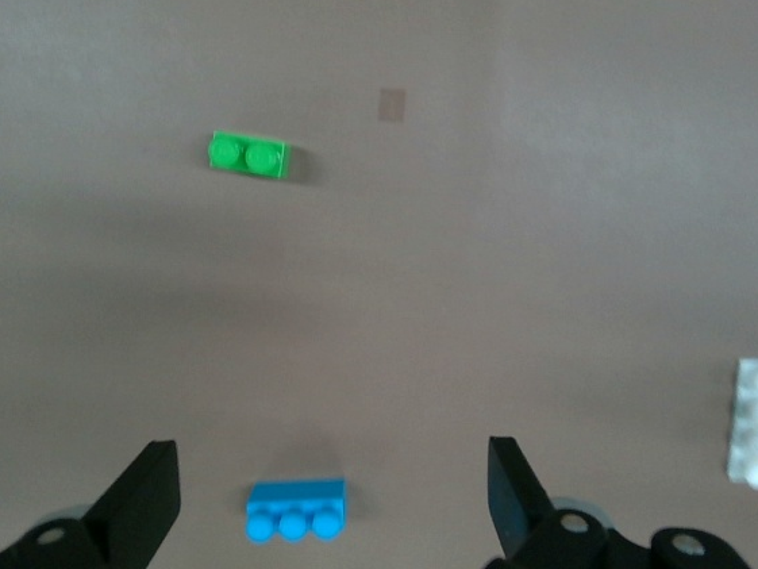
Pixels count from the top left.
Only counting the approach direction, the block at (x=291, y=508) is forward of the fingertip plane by 32.4 cm.
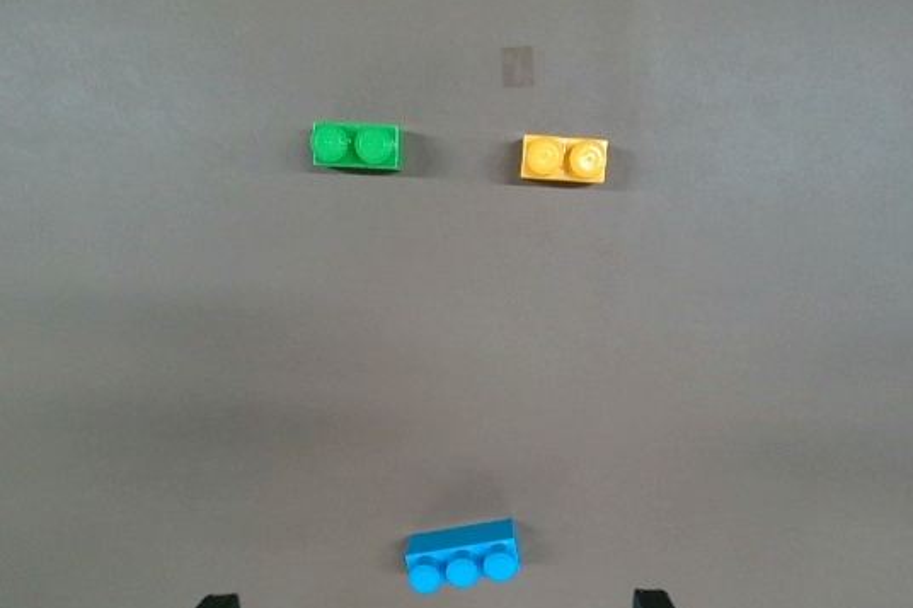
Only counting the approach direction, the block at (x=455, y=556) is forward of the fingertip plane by 38.3 cm.
